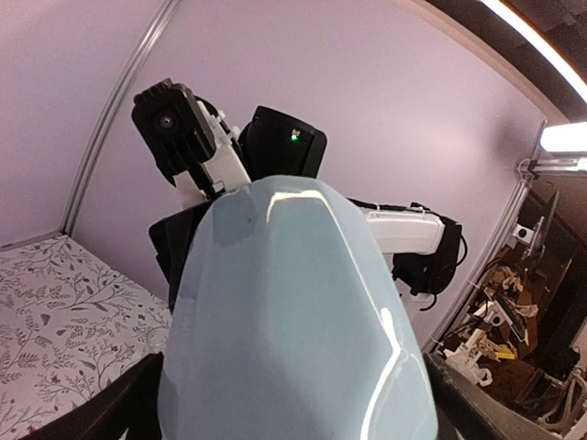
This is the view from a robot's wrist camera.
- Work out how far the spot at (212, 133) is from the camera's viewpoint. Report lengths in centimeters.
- 18 centimeters
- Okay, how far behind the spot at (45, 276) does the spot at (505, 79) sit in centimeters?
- 16 centimeters
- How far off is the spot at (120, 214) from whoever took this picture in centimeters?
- 71 centimeters
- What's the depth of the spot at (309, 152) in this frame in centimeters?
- 27 centimeters
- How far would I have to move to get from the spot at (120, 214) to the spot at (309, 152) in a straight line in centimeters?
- 63 centimeters
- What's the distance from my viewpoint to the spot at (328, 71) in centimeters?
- 66 centimeters
